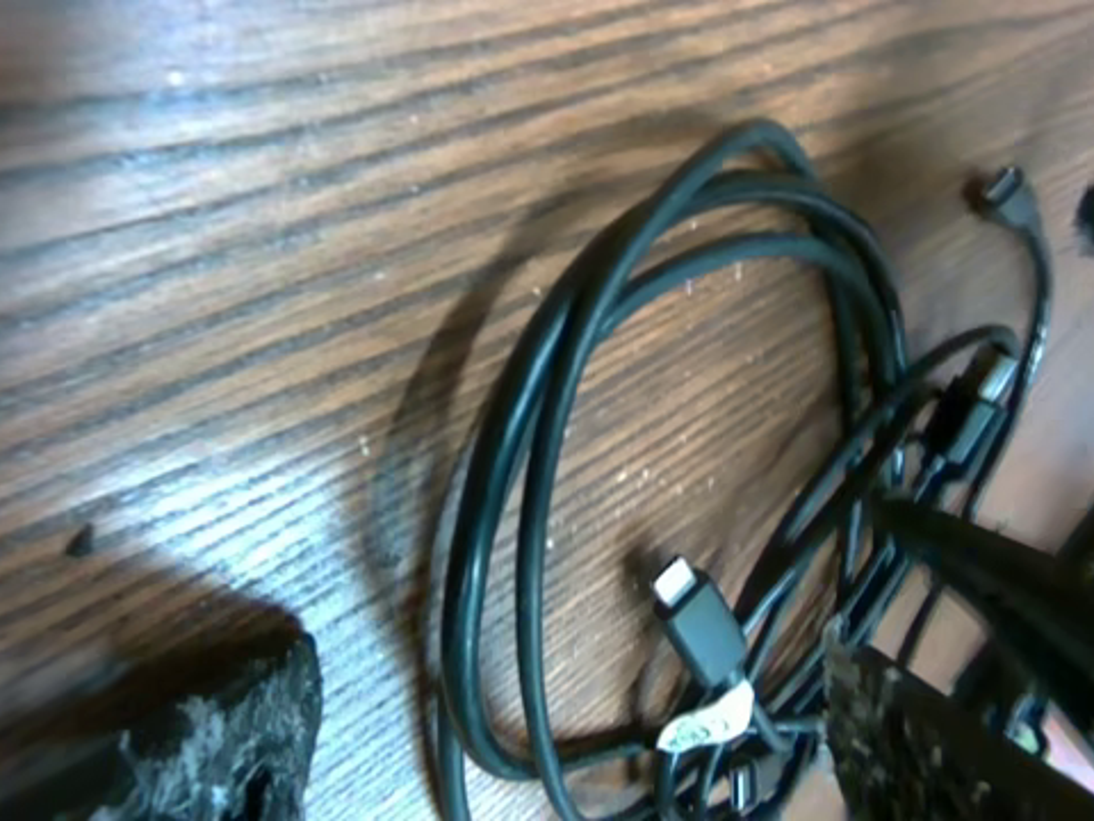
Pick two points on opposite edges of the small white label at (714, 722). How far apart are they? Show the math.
Real size ≈ 2.2 cm
Endpoints: (664, 749), (752, 702)
Size in pixels = sqrt((752 - 664)^2 + (749 - 702)^2) = 100 px
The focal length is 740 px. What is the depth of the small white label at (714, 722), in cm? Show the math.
Distance = focal length * real size / size in pixels = 740 * 2.2 / 100 = 16.3 cm
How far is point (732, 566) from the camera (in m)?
0.17
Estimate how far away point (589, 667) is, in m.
0.14
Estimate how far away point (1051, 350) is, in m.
0.28
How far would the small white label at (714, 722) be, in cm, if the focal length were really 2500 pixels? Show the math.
Distance = focal length * real size / size in pixels = 2500 * 2.2 / 100 = 55.0 cm
